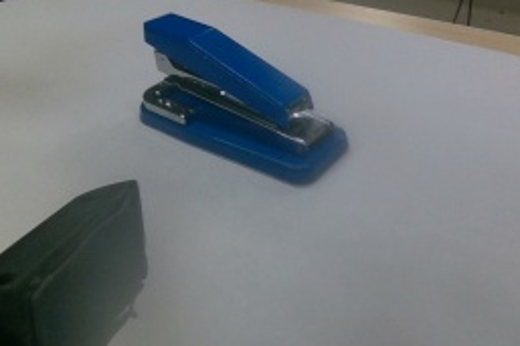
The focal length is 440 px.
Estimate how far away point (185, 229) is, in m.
0.21
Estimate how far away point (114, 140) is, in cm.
26.6
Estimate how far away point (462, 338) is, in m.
0.16
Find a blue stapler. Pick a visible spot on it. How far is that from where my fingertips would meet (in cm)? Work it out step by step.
Where the fingertips would meet: pixel (343, 193), depth ≈ 11.2 cm
Blue stapler: pixel (227, 102), depth ≈ 25.4 cm
Forward = object depth − fingertip depth = 25.4 − 11.2 = 14.2 cm
Right of the fingertips ≈ -5.6 cm
Down from the fingertips ≈ -4.4 cm
Straight-line distance = √(forward² + right² + down²) = √(14.2² + (-5.6)² + (-4.4)²) = 15.9 cm
